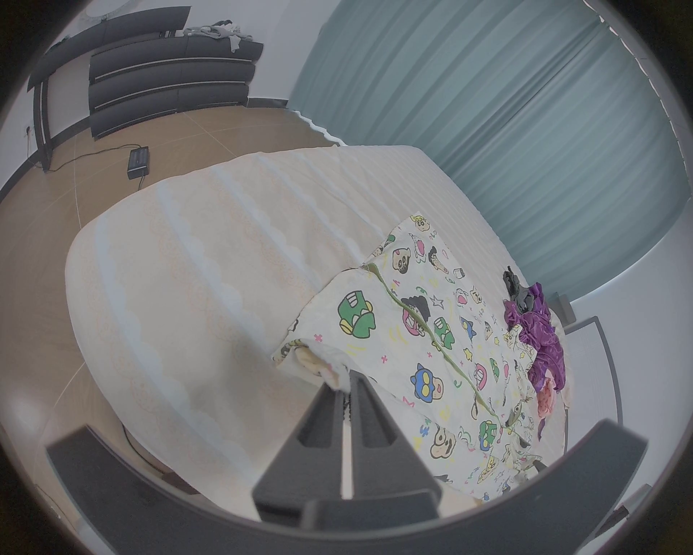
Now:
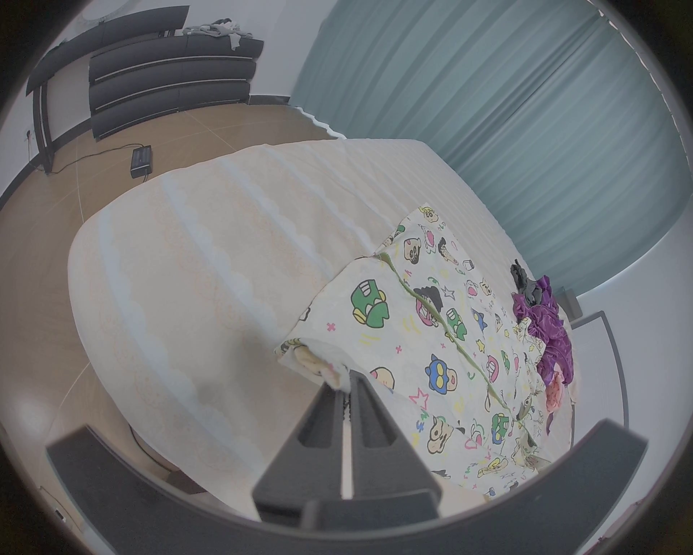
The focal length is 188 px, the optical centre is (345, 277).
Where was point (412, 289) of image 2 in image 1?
[399, 299]
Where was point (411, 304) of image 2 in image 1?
[397, 314]
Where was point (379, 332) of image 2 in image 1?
[365, 343]
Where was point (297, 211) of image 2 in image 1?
[288, 222]
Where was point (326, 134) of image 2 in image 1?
[323, 139]
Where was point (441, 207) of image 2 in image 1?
[433, 215]
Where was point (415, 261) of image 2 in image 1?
[403, 271]
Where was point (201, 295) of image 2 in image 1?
[194, 306]
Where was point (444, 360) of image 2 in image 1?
[430, 369]
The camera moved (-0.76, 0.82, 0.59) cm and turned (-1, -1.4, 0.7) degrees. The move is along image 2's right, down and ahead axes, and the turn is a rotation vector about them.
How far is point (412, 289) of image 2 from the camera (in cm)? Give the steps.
Same point in image 1: (399, 299)
Lens distortion: small
Corrected for the turn = (399, 299) rotated by (1, 1.4, -0.7) degrees = (404, 295)
Shift in x = 404 - 412 = -8 px, too small to triangulate
Estimated depth ≈ 22.2 cm
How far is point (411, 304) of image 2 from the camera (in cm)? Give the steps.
Same point in image 1: (397, 314)
Lens distortion: small
Corrected for the turn = (397, 314) rotated by (1, 1.4, -0.7) degrees = (402, 310)
Shift in x = 402 - 411 = -9 px, too small to triangulate
Estimated depth ≈ 20.9 cm
